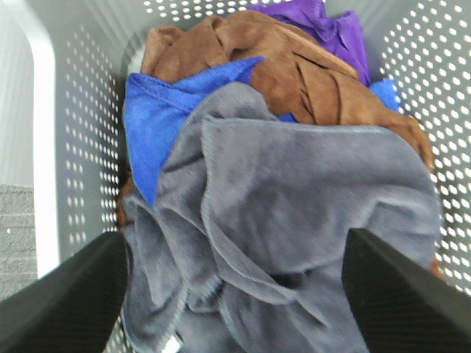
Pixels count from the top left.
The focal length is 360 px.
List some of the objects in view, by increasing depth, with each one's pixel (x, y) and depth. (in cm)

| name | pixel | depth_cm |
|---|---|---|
| gray plastic basket | [84, 52] | 24.4 |
| gray cloth | [255, 212] | 26.0 |
| blue cloth | [157, 109] | 28.0 |
| brown cloth | [122, 220] | 28.8 |
| brown cloth | [297, 76] | 29.6 |
| blue cloth | [288, 117] | 31.7 |
| blue cloth | [384, 90] | 32.1 |
| purple cloth | [343, 35] | 34.7 |

